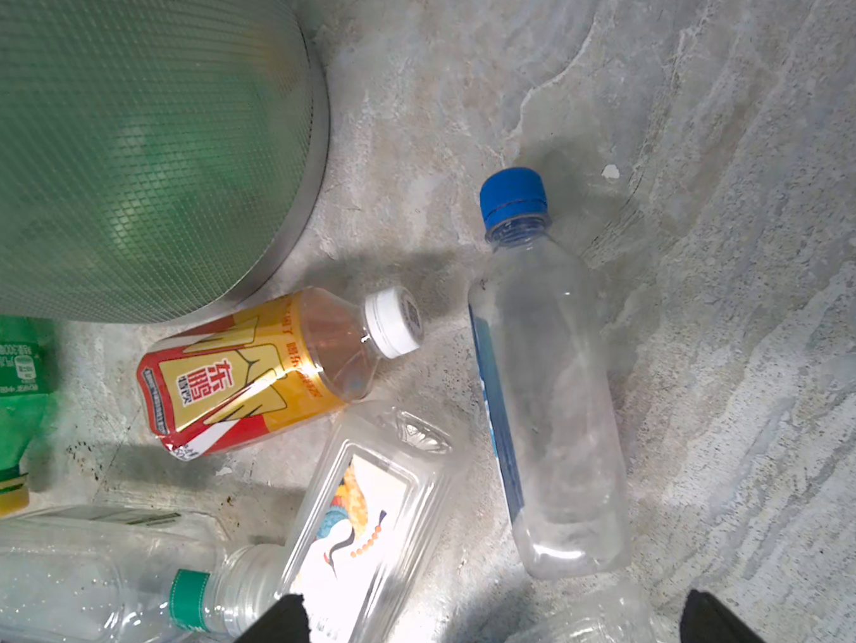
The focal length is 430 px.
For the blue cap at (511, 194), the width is 2.0 cm.
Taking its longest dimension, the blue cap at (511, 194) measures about 2.9 cm.
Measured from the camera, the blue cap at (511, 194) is 18.7 cm away.
